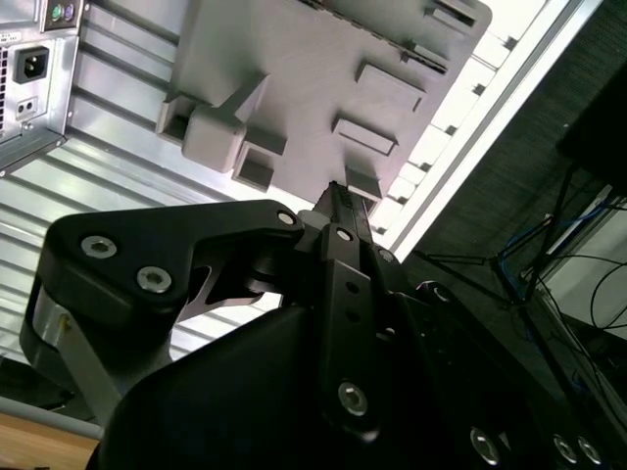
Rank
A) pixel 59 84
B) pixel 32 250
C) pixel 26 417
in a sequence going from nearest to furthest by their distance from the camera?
pixel 59 84 < pixel 32 250 < pixel 26 417

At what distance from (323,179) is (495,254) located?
1218mm

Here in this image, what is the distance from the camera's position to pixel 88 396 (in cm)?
7.2

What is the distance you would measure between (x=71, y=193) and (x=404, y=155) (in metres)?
0.335

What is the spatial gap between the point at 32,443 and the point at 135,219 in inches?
41.66

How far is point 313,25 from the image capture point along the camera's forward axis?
300mm

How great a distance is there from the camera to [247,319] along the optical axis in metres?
0.473

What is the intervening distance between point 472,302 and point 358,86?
1362 millimetres

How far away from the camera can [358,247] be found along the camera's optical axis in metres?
0.125

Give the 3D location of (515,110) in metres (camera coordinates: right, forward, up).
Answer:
(0.176, 0.333, 0.106)

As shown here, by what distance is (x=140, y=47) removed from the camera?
321 mm

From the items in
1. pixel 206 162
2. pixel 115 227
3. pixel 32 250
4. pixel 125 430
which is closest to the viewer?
pixel 125 430

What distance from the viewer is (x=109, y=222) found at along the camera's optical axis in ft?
0.272

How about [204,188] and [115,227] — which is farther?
[204,188]

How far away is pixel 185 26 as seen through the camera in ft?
1.003

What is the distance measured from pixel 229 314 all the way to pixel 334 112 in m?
0.274

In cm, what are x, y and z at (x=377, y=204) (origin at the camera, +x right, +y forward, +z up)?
(5.6, 33.6, 2.5)

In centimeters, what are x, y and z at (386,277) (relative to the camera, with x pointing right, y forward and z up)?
(2.2, 11.4, -1.3)

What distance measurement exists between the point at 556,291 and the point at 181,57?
1.413 meters

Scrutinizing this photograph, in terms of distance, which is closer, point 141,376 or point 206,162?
point 141,376

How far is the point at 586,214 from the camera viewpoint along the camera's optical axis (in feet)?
3.416

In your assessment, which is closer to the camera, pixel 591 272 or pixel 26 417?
pixel 26 417

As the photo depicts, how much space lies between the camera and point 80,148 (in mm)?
368
